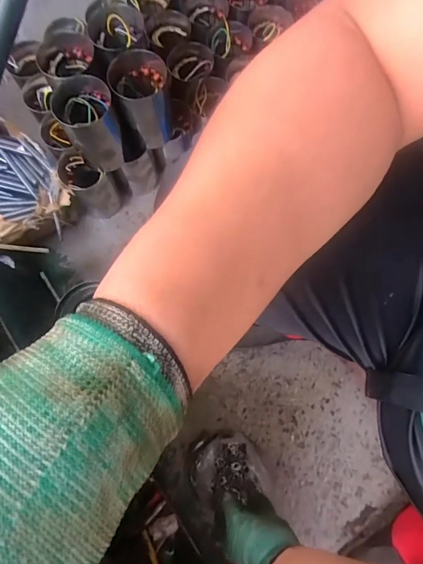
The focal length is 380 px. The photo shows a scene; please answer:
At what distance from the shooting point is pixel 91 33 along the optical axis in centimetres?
66.4

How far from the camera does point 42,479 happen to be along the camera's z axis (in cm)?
8.9

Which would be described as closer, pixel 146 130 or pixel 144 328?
pixel 144 328

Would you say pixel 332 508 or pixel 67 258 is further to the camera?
pixel 67 258

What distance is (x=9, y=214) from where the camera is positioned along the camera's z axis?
0.757 metres

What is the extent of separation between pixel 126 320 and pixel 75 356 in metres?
0.019

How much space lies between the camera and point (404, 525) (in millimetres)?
586

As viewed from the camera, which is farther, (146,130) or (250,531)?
(146,130)

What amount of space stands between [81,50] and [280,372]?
2.193ft

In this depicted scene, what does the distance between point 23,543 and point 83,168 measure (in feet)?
2.408

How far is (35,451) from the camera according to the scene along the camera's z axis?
9.1 centimetres

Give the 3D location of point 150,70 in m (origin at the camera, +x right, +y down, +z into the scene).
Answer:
(-0.102, -0.350, 0.632)

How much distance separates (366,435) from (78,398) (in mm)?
717

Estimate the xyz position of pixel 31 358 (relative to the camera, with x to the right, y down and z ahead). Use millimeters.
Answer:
(-53, 23, 112)

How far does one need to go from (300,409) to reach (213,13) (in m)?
0.845

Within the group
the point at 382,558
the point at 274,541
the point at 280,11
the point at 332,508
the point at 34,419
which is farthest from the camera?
the point at 280,11

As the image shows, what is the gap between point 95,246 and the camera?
0.800 metres

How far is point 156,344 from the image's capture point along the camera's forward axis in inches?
4.77

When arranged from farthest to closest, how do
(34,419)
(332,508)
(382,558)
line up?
(332,508) → (382,558) → (34,419)

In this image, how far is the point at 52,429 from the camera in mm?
96

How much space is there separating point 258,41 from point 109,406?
893 mm

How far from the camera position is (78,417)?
99 mm

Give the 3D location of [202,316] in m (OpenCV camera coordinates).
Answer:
(-0.003, 0.012, 0.137)
